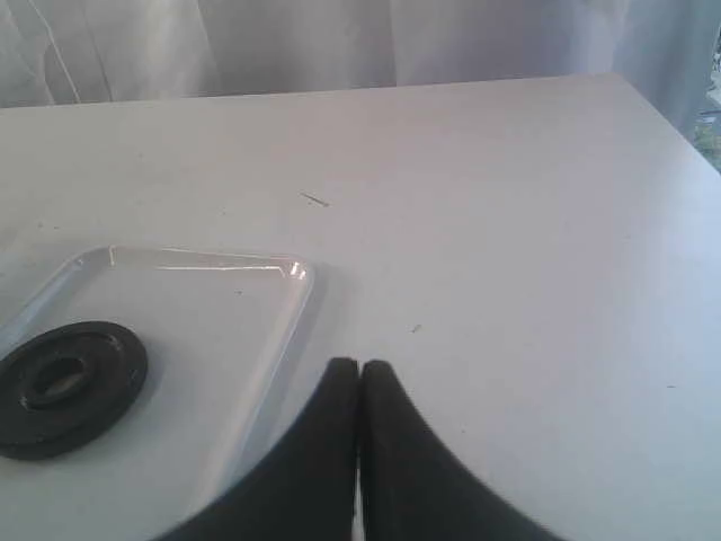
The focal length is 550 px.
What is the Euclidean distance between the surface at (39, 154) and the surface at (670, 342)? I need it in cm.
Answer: 62.3 centimeters
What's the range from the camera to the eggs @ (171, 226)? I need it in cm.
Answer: not visible
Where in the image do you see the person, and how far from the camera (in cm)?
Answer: can't see any person
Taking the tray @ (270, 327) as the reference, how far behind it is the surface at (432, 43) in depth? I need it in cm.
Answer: 33.6 centimeters
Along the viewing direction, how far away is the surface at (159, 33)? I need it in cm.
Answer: 72.5 centimeters
